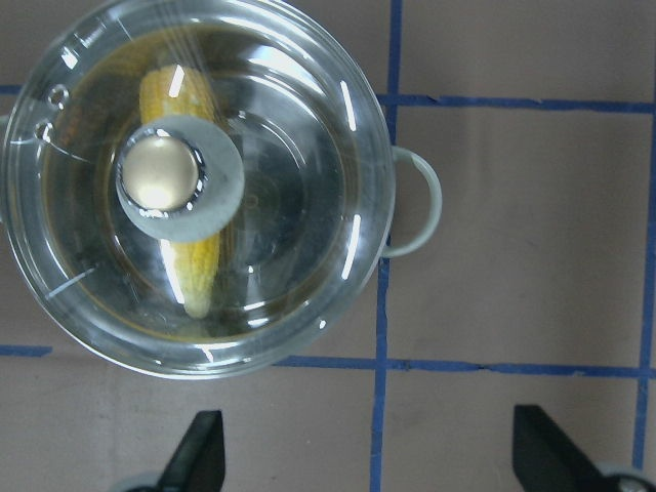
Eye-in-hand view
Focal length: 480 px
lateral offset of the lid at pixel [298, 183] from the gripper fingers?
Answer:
Left: 1.5 inches
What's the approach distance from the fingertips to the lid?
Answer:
9.1 inches
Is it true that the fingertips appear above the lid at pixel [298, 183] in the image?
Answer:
No
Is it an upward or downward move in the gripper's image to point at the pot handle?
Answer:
Up
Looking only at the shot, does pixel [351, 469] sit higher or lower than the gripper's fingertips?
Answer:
Lower
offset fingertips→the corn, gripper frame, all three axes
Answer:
Left: 4.1 inches; up: 0.8 inches; forward: 6.6 inches
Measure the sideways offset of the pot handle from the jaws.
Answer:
Right: 2.6 inches
